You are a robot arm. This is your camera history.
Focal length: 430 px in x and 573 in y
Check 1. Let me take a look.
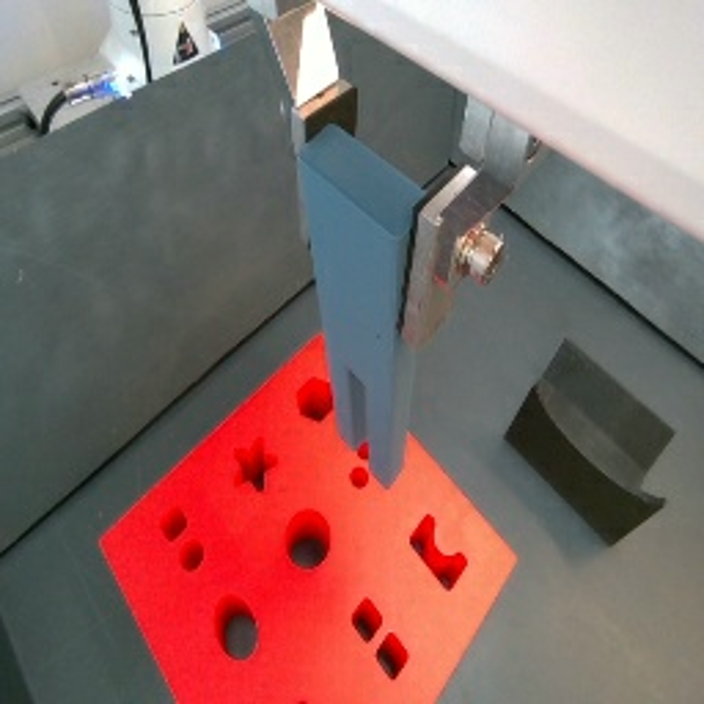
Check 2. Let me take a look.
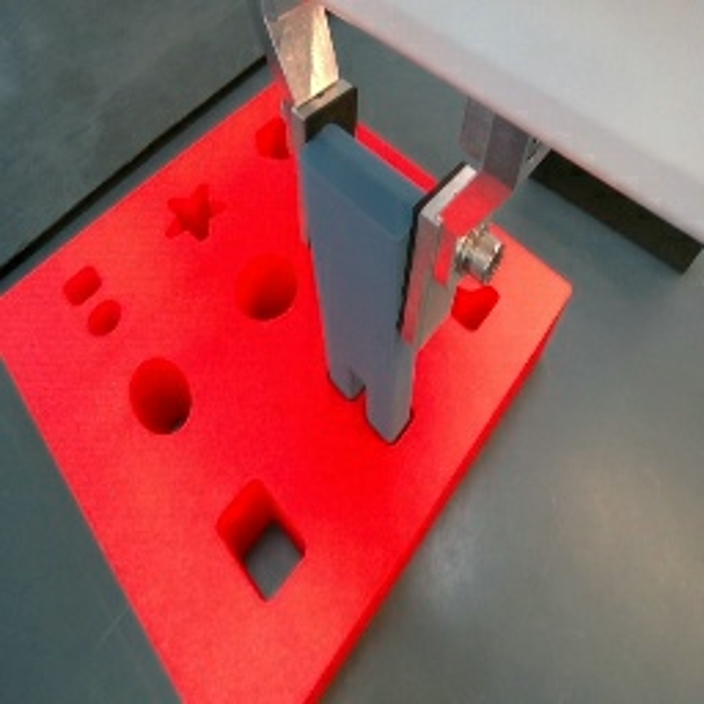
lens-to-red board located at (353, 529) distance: 18.0 centimetres.
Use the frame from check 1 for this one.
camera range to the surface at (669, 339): 50.9 centimetres.
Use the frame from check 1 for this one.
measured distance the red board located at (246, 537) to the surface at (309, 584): 5.6 centimetres.
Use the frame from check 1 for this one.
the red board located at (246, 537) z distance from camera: 33.0 centimetres.
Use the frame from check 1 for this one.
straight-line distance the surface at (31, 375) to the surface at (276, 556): 23.8 centimetres.
